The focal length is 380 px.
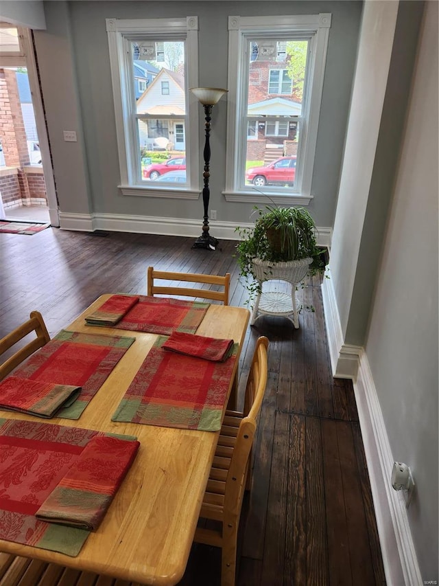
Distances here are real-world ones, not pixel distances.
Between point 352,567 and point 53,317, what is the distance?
251cm

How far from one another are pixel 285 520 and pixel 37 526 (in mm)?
1066

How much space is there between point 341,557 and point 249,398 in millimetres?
688

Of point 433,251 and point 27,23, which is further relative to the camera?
point 27,23

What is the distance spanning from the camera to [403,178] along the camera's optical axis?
1.70 m

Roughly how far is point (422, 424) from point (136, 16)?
4.79m

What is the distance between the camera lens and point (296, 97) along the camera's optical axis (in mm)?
4262

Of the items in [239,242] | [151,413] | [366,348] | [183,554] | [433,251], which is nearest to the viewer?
[183,554]

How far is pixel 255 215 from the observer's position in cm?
474

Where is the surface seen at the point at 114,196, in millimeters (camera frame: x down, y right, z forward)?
(-1287, -1401, 5020)

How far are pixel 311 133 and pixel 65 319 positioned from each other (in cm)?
328

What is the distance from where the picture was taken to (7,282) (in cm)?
357

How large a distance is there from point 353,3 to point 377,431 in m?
4.08

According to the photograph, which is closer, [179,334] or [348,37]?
[179,334]

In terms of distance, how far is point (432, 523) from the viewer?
105 centimetres

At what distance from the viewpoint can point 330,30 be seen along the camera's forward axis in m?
3.85

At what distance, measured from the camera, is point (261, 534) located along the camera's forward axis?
4.68 ft

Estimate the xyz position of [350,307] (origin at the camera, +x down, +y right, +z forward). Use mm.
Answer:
(82, 745, 2150)

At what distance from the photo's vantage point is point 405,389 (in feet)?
4.59

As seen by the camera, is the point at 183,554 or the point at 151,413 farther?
the point at 151,413

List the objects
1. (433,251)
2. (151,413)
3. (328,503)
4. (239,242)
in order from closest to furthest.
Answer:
(151,413) → (433,251) → (328,503) → (239,242)

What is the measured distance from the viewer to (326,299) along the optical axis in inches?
123

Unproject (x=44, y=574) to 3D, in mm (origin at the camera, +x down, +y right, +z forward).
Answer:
(691, -429, 927)
